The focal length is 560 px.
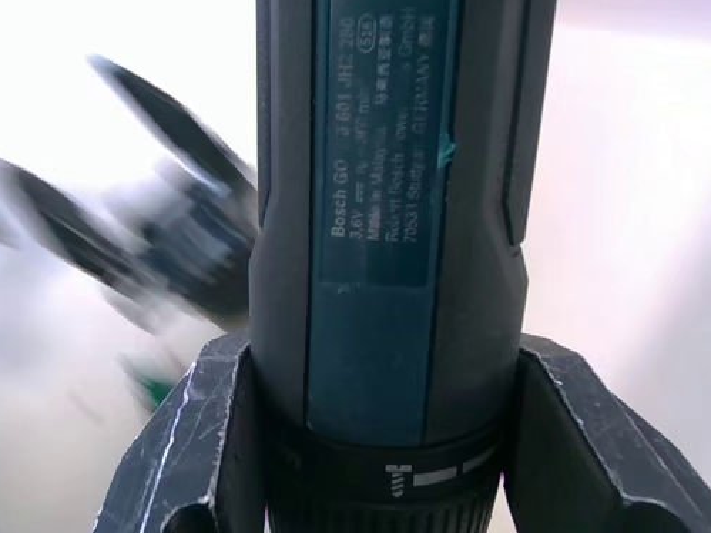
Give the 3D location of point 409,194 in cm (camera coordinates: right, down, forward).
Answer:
(0.6, -0.8, 6.1)

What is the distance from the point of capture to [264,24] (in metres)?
0.064

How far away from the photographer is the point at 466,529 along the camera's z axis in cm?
7.9

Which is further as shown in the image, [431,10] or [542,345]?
[542,345]

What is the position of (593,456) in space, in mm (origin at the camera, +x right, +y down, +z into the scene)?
(26, 21, 60)

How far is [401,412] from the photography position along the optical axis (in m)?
0.067

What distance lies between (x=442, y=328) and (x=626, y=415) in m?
0.024

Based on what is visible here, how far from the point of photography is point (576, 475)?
2.46 inches

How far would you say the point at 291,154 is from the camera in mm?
63

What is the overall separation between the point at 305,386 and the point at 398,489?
0.70 inches

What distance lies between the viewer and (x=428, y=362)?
0.066 m

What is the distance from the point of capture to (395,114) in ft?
0.195

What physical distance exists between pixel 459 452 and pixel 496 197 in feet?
0.107

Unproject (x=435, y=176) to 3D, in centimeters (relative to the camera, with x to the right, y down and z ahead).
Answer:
(0.9, -1.0, 6.1)

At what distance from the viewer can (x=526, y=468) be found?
0.076 m

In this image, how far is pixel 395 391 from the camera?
66 mm

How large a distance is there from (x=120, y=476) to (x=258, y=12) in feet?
0.179

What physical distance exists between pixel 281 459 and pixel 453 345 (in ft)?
0.094
